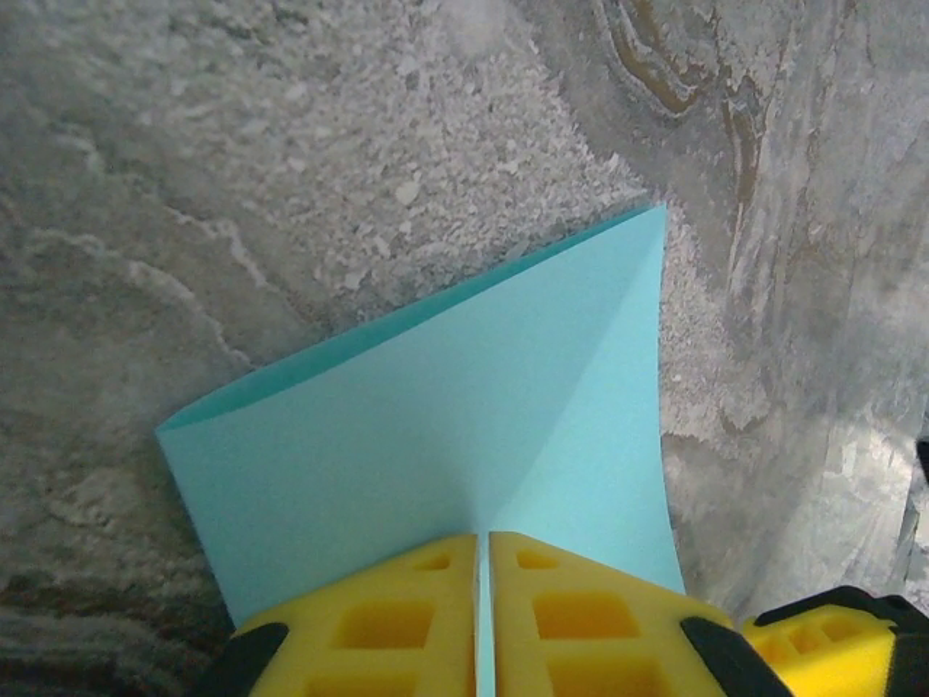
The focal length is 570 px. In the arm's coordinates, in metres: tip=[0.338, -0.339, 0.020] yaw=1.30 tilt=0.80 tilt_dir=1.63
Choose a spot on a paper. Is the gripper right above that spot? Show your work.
Paper: pixel (437, 421)
Where the gripper would land: (465, 555)
Offset right in the picture ~ -0.007 m
Offset up in the picture ~ 0.025 m
Picture right, in the arm's axes = (cos(yaw), sin(yaw)) = (cos(1.30), sin(1.30)) = (0.267, 0.964)
Picture up, in the arm's axes = (-sin(yaw), cos(yaw)) = (-0.964, 0.267)
Move = offset right * picture right + offset up * picture up = -0.007 * (0.267, 0.964) + 0.025 * (-0.964, 0.267) = (-0.026, 0.000) m
New position = tip + move = (0.338, -0.339) + (-0.026, 0.000) = (0.312, -0.339) m
Distance to move = sqrt((-0.026)**2 + 0.000**2) = 0.026 m
Lined up (within 0.02 m)? 0.026 >= 0.02, so no
